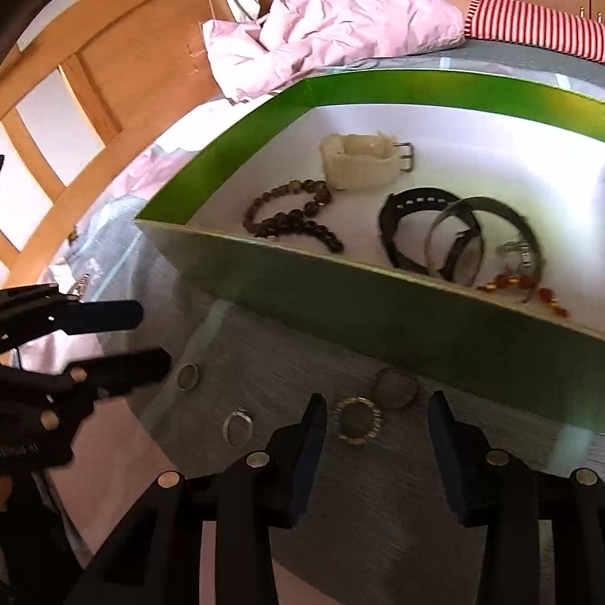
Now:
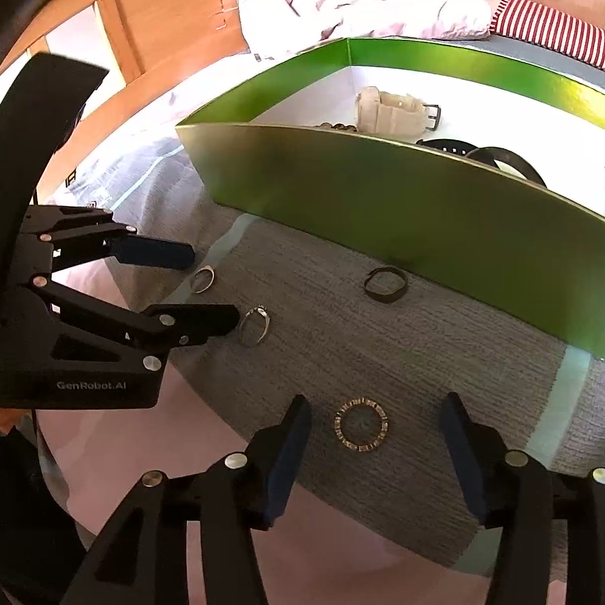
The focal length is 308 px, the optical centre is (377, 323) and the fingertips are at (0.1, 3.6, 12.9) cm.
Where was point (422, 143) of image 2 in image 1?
[393, 198]
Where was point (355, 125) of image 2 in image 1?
[324, 179]
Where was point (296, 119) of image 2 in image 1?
[265, 175]
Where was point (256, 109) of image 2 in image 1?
[224, 173]
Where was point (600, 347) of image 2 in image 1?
[602, 424]
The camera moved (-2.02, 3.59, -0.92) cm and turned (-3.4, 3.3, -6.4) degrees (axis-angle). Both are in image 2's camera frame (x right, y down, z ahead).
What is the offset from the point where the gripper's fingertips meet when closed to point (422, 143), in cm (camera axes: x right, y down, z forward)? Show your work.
In image 1: (393, 198)
Lens distortion: too large to triangulate
Depth ≈ 18.0 cm
Right of the camera ≈ 3.0 cm
Down from the camera ≈ -12.1 cm
From the fingertips = (right, down, depth) − fingertips = (3.0, -12.1, 18.0) − (0.1, 3.6, 12.9) = (2.9, -15.7, 5.1) cm
Between the fingers? no
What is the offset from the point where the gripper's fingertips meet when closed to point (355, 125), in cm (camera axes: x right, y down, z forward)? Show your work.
In image 1: (324, 179)
Lens distortion: significant, but it mostly cancels in the depth
Without the rotation = (324, 179) rotated by (3.4, -3.3, 6.4) degrees = (322, 148)
Shift in x = 322 − 355 = -33 px
Pixels from centre = 322 − 377 = -55 px
Depth = (focal length × move right − pixels from centre × move ahead) / shift = (308 × (-2.02) − (-55) × (-0.92)) / (-33) = (-622.16 − 50.6) / (-33) = -672.76 / (-33) = 20.4 cm
Right of the camera ≈ -1.6 cm
Down from the camera ≈ -15.4 cm
From the fingertips = (right, down, depth) − fingertips = (-1.6, -15.4, 20.4) − (0.1, 3.6, 12.9) = (-1.7, -19.0, 7.5) cm
Between the fingers? no
